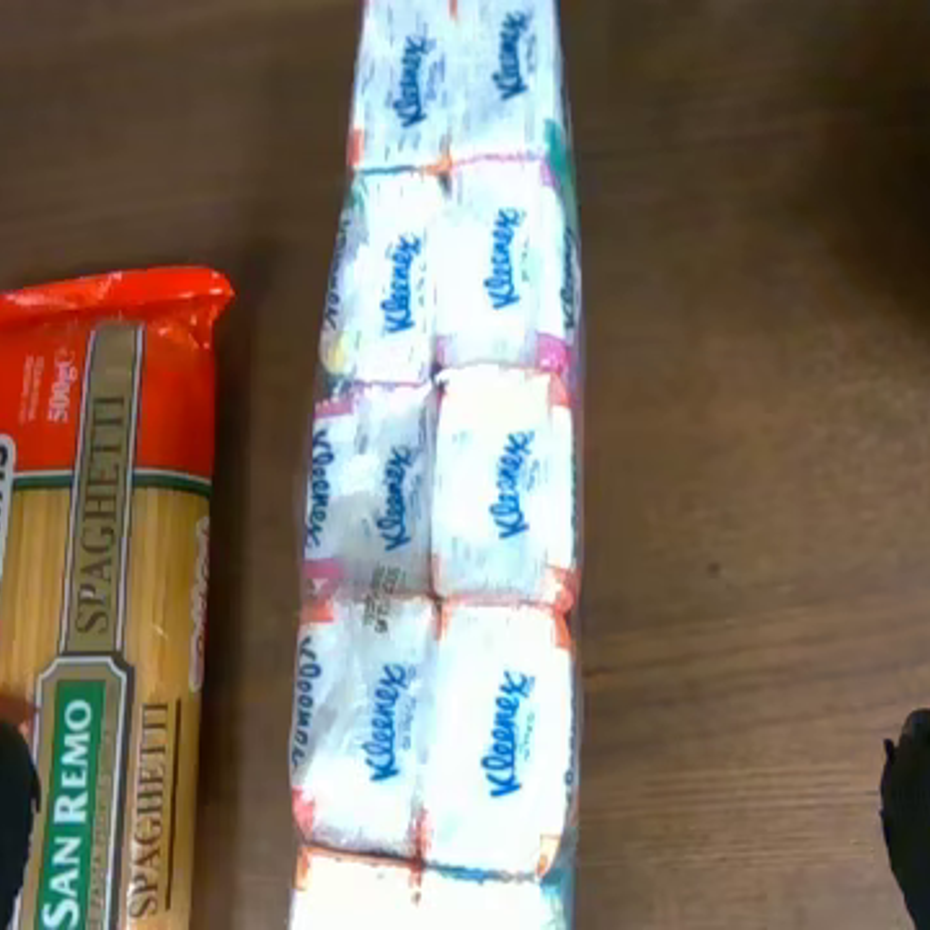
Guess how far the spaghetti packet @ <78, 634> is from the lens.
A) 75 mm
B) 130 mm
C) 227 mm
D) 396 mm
C
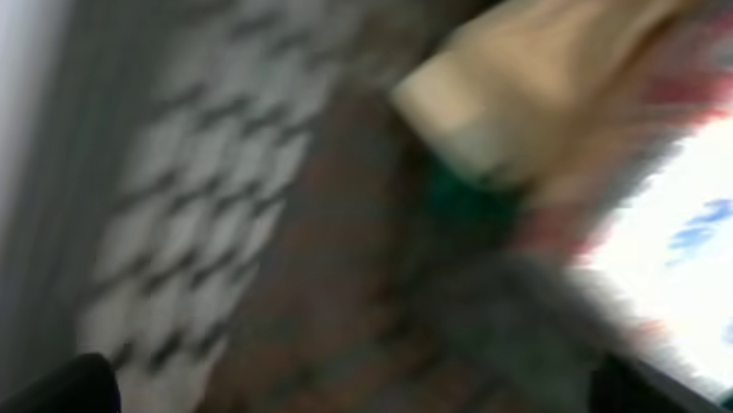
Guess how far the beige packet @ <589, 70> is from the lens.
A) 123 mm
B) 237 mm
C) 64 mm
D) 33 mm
B
